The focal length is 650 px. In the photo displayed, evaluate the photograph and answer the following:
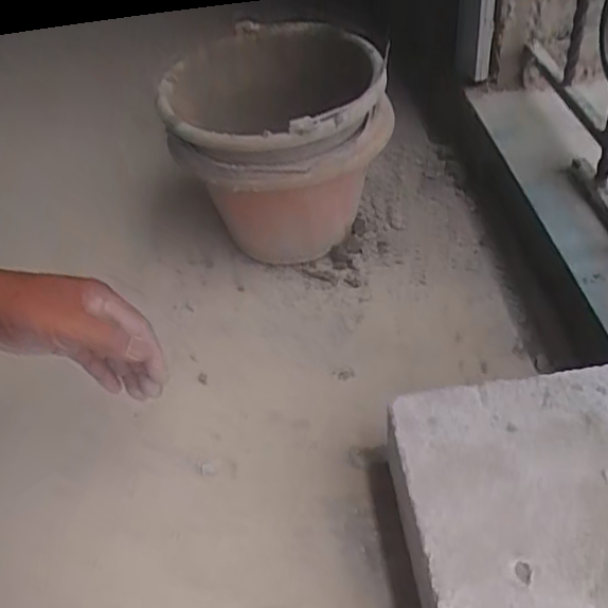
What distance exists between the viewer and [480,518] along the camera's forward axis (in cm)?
45.6

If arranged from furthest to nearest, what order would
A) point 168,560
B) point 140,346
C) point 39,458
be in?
point 39,458 → point 168,560 → point 140,346

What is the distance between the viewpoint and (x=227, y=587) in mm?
542

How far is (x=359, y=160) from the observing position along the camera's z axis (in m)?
0.658

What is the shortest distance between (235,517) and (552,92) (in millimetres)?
563

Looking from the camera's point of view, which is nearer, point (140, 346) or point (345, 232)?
point (140, 346)

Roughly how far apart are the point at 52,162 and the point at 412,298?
543 mm

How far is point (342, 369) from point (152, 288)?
28.3 cm

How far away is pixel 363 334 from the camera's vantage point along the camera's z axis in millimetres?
711

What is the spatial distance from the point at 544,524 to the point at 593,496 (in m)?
0.042

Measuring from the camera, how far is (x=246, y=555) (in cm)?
55.8

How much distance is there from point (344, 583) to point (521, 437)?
18.7 centimetres

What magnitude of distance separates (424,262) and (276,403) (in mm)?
260

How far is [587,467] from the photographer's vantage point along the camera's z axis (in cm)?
46.6

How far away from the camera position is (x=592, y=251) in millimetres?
637

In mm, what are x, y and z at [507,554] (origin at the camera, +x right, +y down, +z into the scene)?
(138, 169, 441)

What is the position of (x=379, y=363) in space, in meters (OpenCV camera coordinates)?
(0.078, 0.061, 0.669)

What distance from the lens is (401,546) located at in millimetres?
545

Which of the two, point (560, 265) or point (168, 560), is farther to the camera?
point (560, 265)

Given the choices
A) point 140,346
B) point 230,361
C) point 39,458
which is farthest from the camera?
point 230,361

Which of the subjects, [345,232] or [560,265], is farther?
[345,232]

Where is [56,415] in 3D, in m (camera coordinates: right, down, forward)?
(-0.254, 0.115, 0.669)

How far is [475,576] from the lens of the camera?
43.3 centimetres
